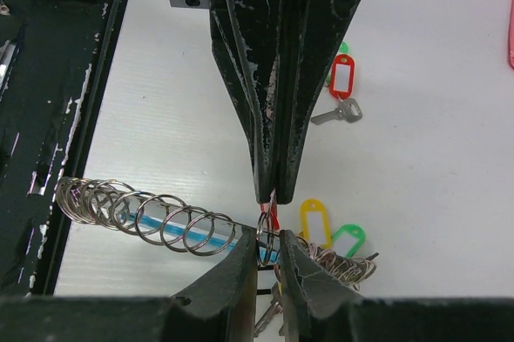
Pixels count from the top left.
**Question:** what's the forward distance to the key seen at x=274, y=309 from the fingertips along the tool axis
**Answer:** Approx. 1.4 cm

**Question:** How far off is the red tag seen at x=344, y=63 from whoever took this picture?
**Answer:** Approx. 33.1 cm

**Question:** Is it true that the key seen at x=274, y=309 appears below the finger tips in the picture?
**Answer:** Yes

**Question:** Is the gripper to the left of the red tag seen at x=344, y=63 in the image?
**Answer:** Yes

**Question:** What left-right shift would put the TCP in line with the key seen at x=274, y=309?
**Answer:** Right by 0.3 cm

